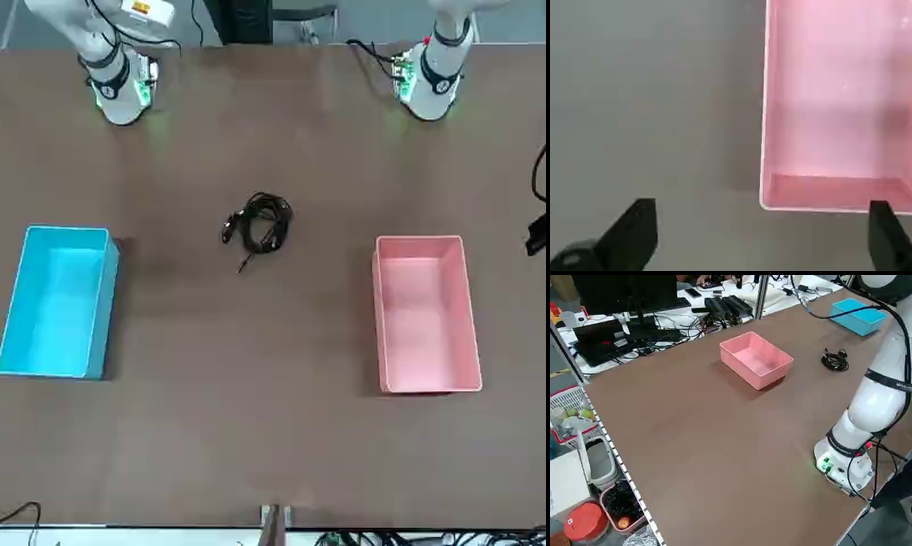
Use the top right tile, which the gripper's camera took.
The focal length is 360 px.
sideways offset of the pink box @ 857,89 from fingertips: right: 117 mm
